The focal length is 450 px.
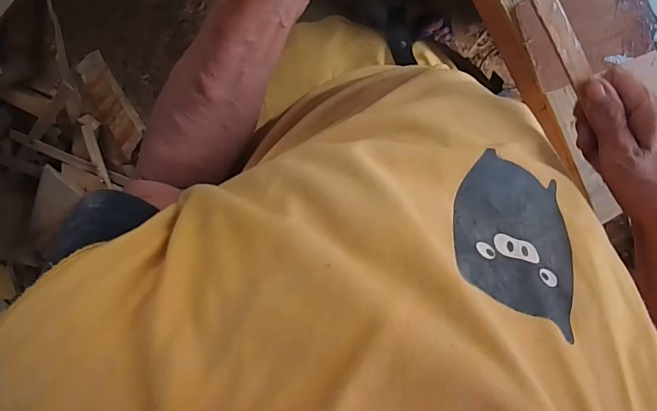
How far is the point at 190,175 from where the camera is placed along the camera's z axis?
321mm

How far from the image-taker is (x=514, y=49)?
442mm

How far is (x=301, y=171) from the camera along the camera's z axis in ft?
0.781

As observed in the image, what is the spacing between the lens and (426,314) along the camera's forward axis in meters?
0.172

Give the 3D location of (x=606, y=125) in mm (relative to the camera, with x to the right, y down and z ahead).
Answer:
(186, -50, 260)

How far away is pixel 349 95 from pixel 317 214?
0.490 ft

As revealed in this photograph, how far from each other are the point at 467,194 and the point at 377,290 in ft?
0.329

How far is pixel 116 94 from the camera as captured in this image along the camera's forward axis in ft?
4.071

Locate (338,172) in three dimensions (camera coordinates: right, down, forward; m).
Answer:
(0.005, -0.017, 0.233)

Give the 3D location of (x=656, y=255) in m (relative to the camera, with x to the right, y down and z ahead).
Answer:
(0.238, 0.048, 0.270)

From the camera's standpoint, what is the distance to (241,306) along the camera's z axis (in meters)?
0.178

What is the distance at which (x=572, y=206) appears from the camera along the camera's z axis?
0.829 feet

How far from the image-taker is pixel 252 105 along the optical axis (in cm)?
32.7

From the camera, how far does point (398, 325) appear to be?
165mm
